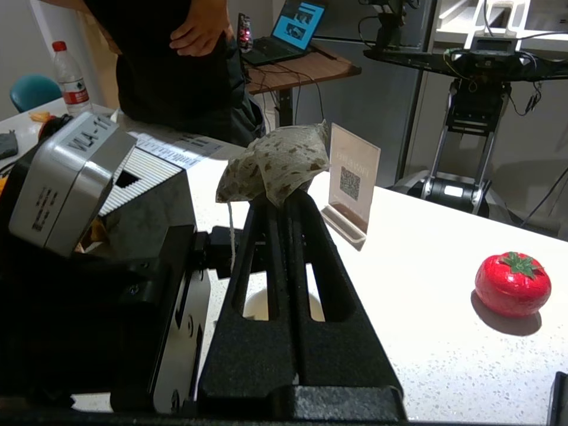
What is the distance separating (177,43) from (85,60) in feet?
5.956

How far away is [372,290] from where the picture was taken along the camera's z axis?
526 millimetres

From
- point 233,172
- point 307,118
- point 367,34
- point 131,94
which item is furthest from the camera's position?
point 307,118

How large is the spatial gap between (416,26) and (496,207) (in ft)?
2.431

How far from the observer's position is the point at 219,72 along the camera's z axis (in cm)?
86.7

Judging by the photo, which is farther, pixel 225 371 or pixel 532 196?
pixel 532 196

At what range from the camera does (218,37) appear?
82.9 cm

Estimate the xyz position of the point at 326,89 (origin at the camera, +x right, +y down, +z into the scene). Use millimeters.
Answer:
(175, -524, 1639)

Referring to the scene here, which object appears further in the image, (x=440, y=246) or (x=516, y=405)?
(x=440, y=246)

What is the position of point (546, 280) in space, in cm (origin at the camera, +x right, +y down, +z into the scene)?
(29.9, 7.7, 45.7)

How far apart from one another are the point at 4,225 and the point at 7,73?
2394mm

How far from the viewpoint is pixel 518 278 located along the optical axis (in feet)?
1.489

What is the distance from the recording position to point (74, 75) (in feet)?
3.092

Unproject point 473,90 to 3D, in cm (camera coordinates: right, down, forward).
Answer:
(54.9, -35.9, 115.7)

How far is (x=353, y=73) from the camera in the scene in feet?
4.256

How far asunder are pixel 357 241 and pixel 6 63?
7.374ft

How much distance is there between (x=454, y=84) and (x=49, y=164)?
1.276 metres

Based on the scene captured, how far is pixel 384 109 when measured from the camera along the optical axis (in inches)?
62.26

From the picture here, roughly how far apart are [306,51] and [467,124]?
606 millimetres

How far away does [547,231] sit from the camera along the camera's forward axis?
1.620 metres

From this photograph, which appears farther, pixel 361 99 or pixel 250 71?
pixel 361 99

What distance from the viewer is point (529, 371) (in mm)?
431

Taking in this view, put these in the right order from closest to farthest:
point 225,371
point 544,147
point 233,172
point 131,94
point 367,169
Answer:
point 225,371 → point 233,172 → point 367,169 → point 131,94 → point 544,147
